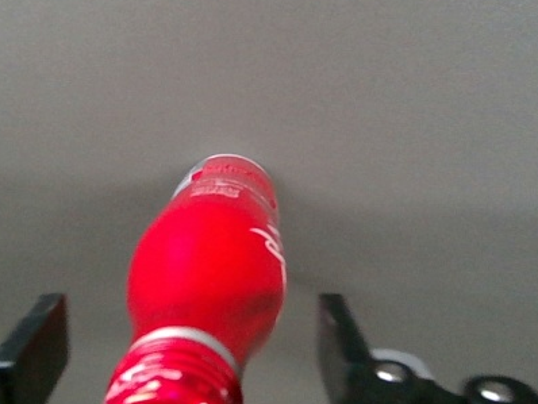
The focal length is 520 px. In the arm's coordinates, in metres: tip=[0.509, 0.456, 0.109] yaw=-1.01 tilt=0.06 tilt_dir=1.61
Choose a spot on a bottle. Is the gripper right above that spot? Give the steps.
Bottle: at (207, 279)
Where the gripper would land: (185, 310)
Gap right in the picture ≈ 0.009 m
Gap up in the picture ≈ 0.016 m
Picture right, in the arm's axes = (cos(yaw), sin(yaw)) = (cos(-1.01), sin(-1.01)) = (0.532, -0.847)
Picture up, in the arm's axes = (-sin(yaw), cos(yaw)) = (0.847, 0.532)
Move = gap right × picture right + gap up × picture up = 0.009 × (0.532, -0.847) + 0.016 × (0.847, 0.532) = (0.018, 0.001) m
New position = tip + move = (0.509, 0.456) + (0.018, 0.001) = (0.527, 0.457) m
Distance to move = √(0.018² + 0.001²) = 0.018 m
Lined up (within 0.02 m)? 0.018 < 0.02, so yes
